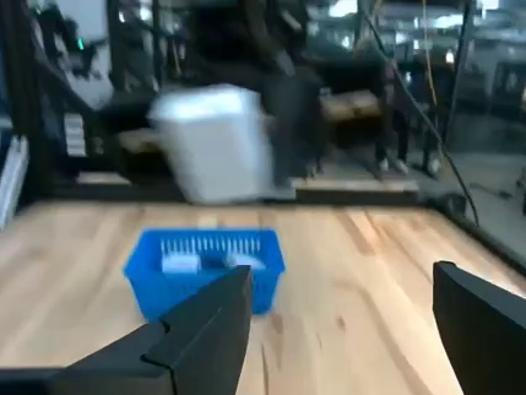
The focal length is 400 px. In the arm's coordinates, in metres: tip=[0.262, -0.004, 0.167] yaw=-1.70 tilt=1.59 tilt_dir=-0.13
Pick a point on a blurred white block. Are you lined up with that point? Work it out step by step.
Blurred white block: pixel (215, 142)
Going straight down, the gripper lands: below the picture
Error right in the picture ≈ -0.055 m
Error up in the picture ≈ 0.080 m
Picture right, in the arm's axes = (cos(yaw), sin(yaw)) = (cos(-1.70), sin(-1.70)) = (-0.129, -0.992)
Picture up, in the arm's axes = (-sin(yaw), cos(yaw)) = (0.992, -0.129)
Move = error right * picture right + error up * picture up = -0.055 * (-0.129, -0.992) + 0.080 * (0.992, -0.129) = (0.086, 0.044) m
Goal = tip + move = (0.262, -0.004) + (0.086, 0.044) = (0.348, 0.040) m
Length of the move = sqrt(0.086^2 + 0.044^2) = 0.097 m
Lined up (within 0.02 m)? 0.097 >= 0.02, so no
